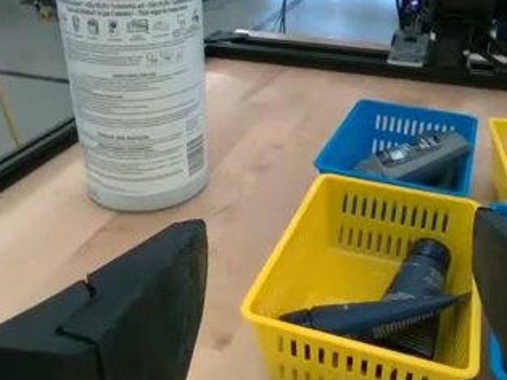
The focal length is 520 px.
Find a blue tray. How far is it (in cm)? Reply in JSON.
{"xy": [383, 124], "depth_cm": 50.8}
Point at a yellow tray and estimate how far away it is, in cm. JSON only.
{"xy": [361, 219], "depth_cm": 37.4}
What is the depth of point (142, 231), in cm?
40.5
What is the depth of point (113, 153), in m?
0.40
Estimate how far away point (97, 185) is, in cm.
42.5
